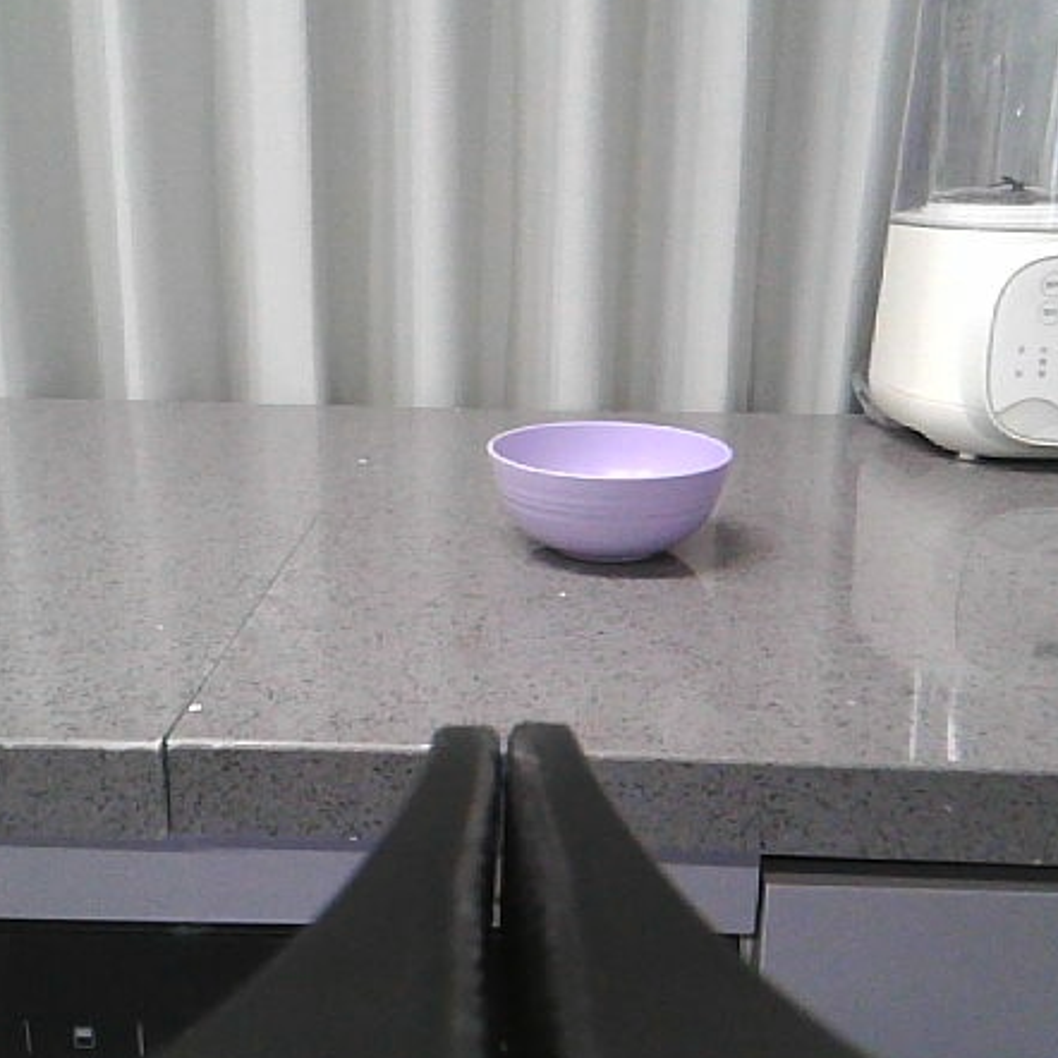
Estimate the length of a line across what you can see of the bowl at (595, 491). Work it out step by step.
Physical size ≈ 11.6 cm
Edges: (499, 491), (719, 491)
Apparent size = 719 - 499 = 220 px
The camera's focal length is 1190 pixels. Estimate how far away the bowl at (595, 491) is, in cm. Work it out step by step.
Depth = focal length · physical size / apparent size = 1190 · 11.6 / 220 = 62.7 cm
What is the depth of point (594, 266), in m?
1.027
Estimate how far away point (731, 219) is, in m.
1.010
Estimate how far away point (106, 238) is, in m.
1.065
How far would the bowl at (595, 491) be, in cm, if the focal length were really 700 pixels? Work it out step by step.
Depth = focal length · physical size / apparent size = 700 · 11.6 / 220 = 36.9 cm
